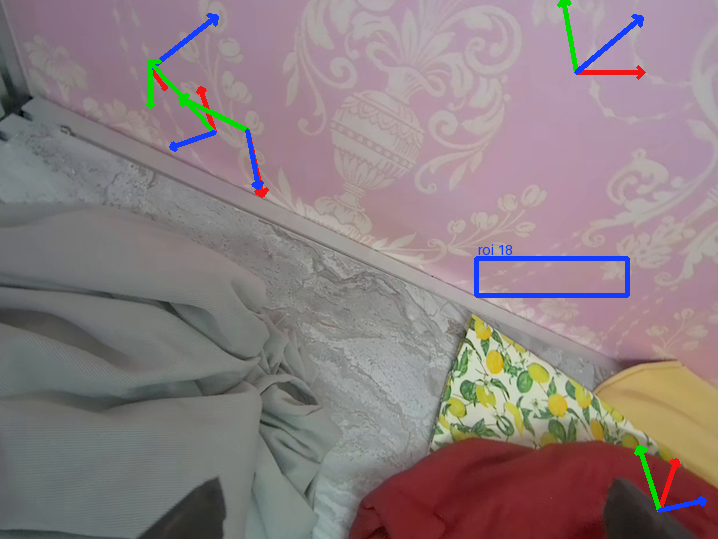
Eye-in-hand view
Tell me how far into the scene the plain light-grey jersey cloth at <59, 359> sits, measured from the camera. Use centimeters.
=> 21.6
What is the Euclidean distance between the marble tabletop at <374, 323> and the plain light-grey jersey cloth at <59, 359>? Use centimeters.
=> 23.5
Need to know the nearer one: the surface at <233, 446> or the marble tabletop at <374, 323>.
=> surface at <233, 446>
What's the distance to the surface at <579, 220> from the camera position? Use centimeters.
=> 35.4
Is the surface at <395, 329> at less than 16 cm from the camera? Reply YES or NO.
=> NO
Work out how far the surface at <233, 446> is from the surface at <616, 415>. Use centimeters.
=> 40.5
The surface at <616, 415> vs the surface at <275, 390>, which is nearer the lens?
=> surface at <275, 390>
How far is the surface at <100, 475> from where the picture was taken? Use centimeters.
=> 19.9
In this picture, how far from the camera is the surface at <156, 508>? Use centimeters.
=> 20.1
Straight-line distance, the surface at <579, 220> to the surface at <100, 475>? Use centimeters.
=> 39.0
